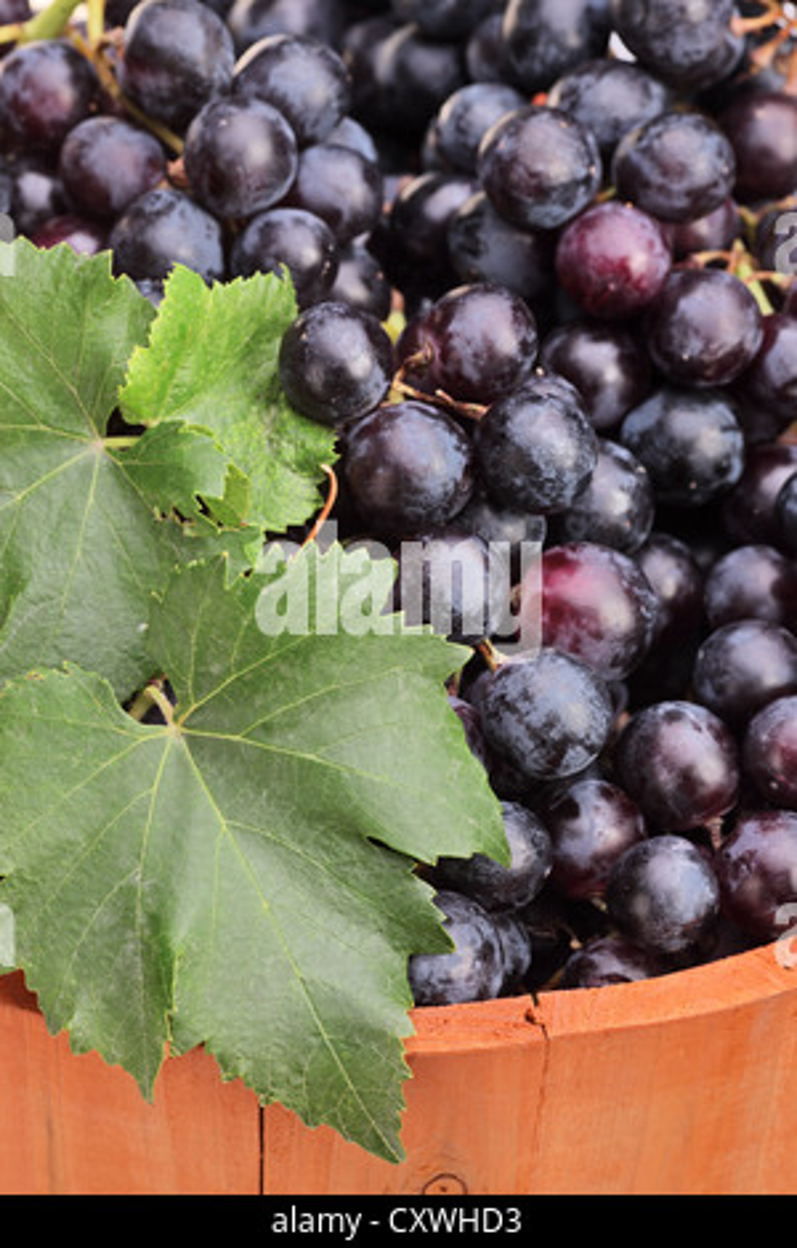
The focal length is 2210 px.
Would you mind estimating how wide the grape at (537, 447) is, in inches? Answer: 0.8
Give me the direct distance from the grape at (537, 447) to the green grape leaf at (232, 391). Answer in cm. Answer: 5.6
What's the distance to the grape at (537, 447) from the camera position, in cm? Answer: 37.1
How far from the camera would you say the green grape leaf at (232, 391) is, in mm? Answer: 386
